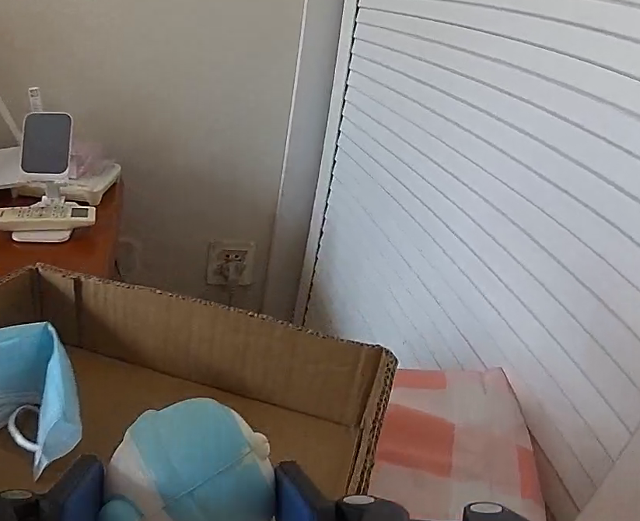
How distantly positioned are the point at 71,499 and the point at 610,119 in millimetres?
401

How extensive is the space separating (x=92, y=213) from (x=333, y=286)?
40.3 cm

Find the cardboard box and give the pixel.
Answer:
[365, 396]

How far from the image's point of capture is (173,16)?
2.787 ft

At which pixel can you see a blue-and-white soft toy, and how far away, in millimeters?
(194, 489), 113 millimeters

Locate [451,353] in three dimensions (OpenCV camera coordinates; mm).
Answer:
(135, 89, 575)

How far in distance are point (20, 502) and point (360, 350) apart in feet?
0.914

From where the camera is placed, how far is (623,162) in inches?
14.03

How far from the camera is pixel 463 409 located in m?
0.424

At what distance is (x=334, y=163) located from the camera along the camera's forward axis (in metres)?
0.946

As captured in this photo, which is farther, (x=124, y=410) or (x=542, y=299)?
(x=542, y=299)

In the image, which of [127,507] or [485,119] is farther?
[485,119]

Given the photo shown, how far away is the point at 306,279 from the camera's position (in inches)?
42.04

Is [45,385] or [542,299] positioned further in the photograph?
[542,299]

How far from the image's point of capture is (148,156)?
94.5 cm

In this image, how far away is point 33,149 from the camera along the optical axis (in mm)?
660

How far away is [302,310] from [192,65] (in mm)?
477

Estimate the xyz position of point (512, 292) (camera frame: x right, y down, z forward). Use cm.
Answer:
(16.7, 2.3, 48.3)

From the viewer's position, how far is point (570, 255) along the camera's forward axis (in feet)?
1.350
